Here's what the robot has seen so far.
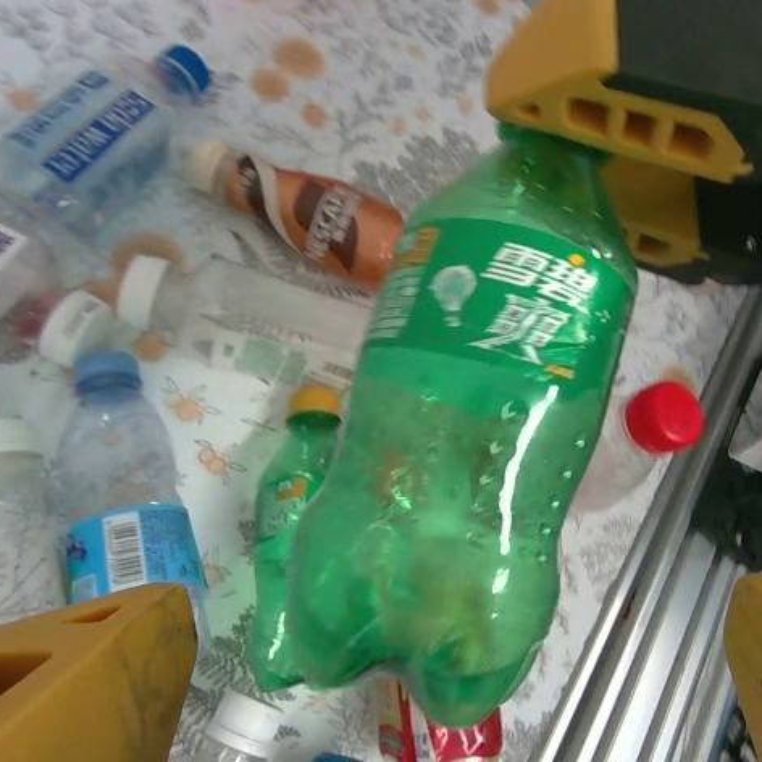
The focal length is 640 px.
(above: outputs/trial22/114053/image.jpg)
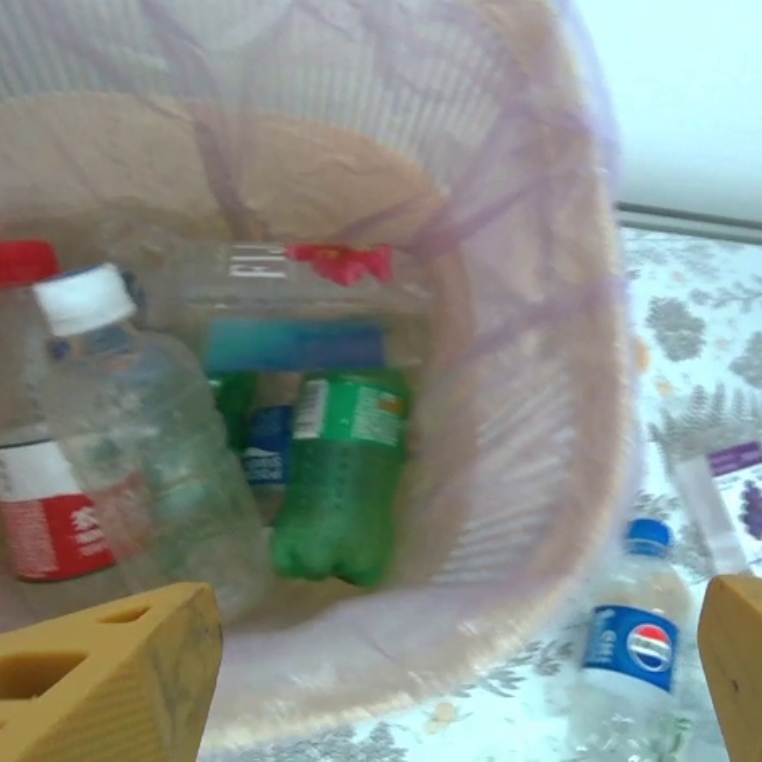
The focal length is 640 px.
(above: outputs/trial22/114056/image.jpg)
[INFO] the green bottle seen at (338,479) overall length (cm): 10
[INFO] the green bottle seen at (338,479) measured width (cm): 6
